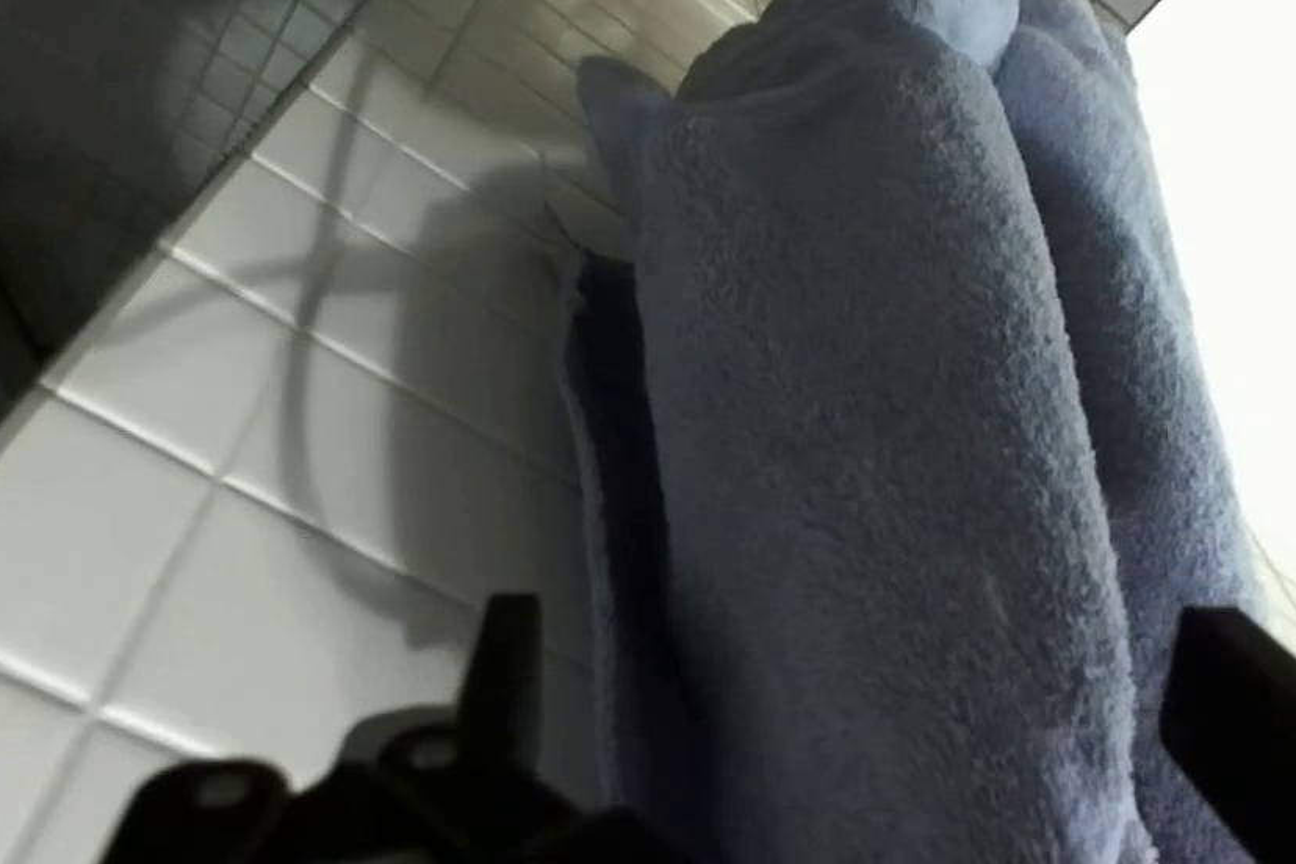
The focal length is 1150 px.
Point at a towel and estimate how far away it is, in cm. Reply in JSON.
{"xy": [913, 495], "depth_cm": 24.7}
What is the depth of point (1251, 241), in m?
1.303
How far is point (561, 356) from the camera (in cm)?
36.6
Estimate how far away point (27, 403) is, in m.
0.248
